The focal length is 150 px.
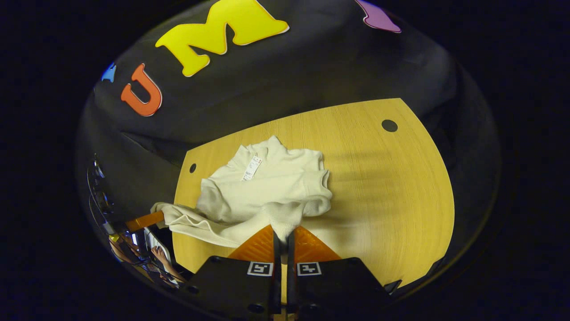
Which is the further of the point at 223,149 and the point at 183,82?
the point at 223,149

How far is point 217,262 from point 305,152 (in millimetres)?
402

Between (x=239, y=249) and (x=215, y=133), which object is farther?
(x=215, y=133)

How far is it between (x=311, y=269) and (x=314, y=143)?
1.455ft

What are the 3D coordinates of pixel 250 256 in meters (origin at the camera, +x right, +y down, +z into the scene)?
(-0.025, 0.075, 0.082)

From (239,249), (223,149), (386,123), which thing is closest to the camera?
(239,249)

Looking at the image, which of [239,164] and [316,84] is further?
[239,164]

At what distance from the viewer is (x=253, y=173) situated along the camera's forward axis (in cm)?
47.8

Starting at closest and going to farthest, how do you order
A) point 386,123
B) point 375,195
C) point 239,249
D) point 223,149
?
point 239,249
point 375,195
point 386,123
point 223,149

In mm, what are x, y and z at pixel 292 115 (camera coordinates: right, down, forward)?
(29, -230, 567)

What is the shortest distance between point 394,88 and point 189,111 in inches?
33.78

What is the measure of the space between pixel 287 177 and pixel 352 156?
0.206 meters

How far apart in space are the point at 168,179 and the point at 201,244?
660 mm

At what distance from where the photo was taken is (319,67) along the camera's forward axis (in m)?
0.352

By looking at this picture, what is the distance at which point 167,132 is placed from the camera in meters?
0.585

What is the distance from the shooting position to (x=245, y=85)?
0.420 meters

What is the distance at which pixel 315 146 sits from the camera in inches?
18.32

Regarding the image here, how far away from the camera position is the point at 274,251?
0.296 ft

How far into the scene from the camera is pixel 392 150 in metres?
0.354

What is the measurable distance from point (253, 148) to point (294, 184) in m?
0.236

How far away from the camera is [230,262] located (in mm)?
65

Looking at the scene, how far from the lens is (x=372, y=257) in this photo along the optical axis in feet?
0.767

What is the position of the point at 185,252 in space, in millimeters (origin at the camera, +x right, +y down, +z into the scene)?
(-459, 455, 413)
